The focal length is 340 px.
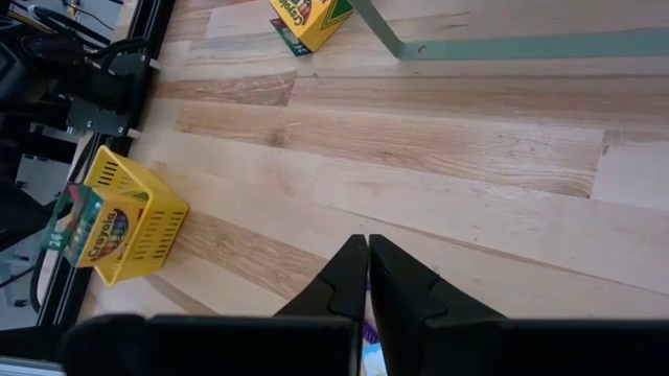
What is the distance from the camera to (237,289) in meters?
0.336

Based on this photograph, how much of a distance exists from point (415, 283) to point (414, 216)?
191mm

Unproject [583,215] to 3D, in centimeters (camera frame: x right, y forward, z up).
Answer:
(15.0, 20.2, -1.6)

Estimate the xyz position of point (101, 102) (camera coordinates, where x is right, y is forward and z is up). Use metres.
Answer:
(-0.329, 0.474, 0.123)

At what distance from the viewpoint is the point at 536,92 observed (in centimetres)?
22.9

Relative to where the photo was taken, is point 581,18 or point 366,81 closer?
point 581,18

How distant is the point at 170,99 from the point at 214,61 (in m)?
0.092

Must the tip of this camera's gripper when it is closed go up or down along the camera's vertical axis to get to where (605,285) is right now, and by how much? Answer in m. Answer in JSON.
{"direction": "down", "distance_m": 0.036}

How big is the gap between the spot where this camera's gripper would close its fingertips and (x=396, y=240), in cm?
15.7

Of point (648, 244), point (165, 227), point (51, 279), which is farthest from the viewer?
point (51, 279)

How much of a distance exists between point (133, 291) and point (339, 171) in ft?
1.069

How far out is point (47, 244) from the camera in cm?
33.9

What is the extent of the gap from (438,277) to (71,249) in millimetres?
379

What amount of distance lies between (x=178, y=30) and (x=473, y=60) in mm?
434

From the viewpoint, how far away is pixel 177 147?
44.0cm

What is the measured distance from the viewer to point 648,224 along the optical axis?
186 mm

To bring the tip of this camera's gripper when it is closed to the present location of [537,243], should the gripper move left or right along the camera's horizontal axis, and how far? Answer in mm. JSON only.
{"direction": "right", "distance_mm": 117}

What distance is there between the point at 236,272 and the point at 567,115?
30.8cm

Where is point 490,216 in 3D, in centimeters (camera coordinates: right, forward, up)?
(10.6, 22.9, -1.8)

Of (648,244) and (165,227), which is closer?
(648,244)

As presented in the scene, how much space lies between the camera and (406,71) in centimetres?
28.4

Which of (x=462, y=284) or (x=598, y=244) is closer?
(x=598, y=244)

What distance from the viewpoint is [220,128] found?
400mm

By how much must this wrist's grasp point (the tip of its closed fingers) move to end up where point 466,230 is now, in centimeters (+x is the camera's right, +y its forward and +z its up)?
(8.1, 12.6, -1.0)

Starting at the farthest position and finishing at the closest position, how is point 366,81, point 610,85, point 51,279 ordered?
point 51,279 → point 366,81 → point 610,85

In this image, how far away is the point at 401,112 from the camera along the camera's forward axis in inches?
11.00

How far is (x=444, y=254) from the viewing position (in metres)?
0.240
